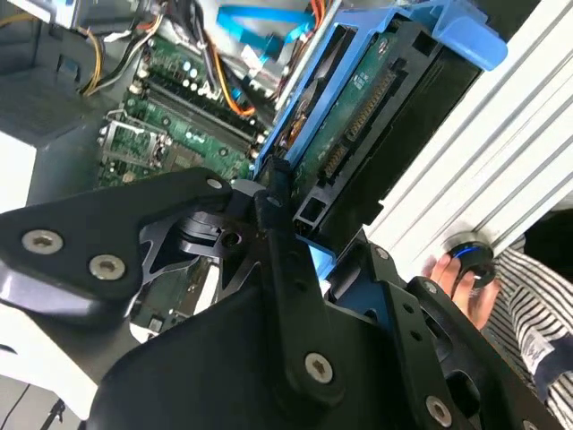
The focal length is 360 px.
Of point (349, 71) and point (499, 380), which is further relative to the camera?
point (349, 71)

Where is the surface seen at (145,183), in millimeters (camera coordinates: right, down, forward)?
(-37, -8, 93)

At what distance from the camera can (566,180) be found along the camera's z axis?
0.445m

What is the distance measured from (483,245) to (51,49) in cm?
57.7

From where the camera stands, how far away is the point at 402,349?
77 mm

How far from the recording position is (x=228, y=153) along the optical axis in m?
0.432

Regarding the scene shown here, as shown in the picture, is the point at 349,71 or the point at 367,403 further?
the point at 349,71

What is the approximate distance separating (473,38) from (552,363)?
2.000ft

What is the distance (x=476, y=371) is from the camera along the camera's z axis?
9.2 centimetres

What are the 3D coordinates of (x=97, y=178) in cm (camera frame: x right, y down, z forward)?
(-24.5, -4.5, 46.1)

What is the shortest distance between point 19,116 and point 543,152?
0.562 metres

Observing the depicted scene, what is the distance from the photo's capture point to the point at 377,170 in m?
0.112

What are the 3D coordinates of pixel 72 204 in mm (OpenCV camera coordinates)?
(-45, -2, 75)

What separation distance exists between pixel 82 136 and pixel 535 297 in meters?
0.692

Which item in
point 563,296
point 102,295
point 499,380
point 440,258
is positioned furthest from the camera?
point 563,296

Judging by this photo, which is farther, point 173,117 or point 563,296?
point 563,296

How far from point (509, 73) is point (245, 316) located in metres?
0.440

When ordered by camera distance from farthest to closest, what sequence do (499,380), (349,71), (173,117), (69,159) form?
(173,117)
(69,159)
(349,71)
(499,380)

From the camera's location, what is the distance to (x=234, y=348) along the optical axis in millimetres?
67

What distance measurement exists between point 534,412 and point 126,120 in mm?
427

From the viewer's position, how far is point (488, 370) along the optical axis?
3.53 inches

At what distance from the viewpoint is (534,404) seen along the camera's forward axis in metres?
0.084

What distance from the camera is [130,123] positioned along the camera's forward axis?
0.405 meters
